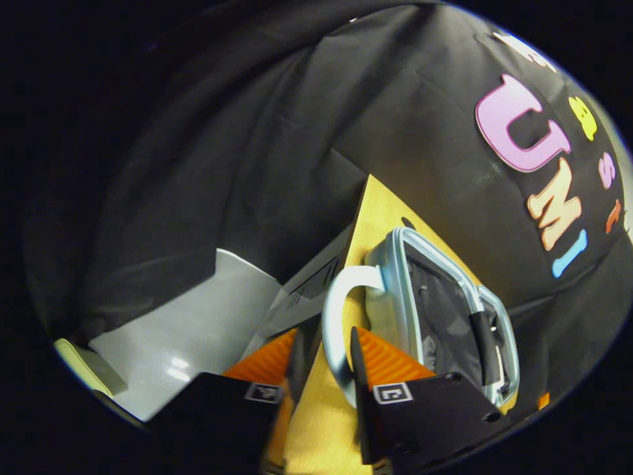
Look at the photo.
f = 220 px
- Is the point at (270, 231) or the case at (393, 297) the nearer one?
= case at (393, 297)
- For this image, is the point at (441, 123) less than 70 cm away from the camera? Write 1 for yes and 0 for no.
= 1
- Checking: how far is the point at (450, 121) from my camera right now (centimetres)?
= 39.2
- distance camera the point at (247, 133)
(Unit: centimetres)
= 47.6
